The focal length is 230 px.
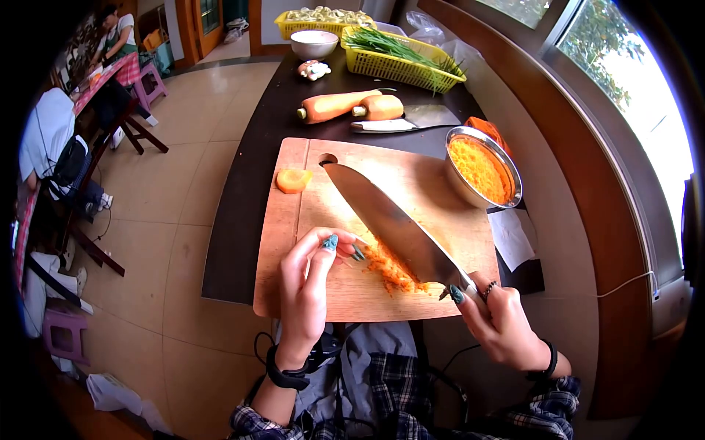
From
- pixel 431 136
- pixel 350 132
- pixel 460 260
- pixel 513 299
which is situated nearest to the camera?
pixel 513 299

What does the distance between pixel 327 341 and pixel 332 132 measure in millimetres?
330

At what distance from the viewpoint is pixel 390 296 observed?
0.255 metres

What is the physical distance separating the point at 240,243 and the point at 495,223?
0.415 m

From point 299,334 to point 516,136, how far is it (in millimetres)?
679

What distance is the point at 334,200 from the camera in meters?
0.292

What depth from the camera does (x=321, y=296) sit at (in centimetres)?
17.5

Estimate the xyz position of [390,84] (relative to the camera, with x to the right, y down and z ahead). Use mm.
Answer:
(90, -365, 475)

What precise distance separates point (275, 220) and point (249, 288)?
0.090 m

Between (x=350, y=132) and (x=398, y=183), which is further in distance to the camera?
(x=350, y=132)

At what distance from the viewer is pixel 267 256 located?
9.79 inches

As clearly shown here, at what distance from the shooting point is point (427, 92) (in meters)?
0.507

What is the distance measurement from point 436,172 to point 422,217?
0.097 m

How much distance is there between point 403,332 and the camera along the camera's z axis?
19.20 inches

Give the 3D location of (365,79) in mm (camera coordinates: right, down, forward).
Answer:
(29, -379, 478)

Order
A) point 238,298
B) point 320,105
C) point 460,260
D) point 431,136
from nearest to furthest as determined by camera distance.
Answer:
point 238,298, point 460,260, point 320,105, point 431,136

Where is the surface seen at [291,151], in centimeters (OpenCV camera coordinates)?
(-9.3, -11.6, 31.1)

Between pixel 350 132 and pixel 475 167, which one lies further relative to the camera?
pixel 350 132

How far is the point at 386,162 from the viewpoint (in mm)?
335

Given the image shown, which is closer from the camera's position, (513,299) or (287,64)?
(513,299)

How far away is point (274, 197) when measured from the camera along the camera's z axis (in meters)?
0.279

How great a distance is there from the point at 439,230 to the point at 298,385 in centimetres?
27.1

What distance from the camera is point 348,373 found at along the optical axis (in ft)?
1.387
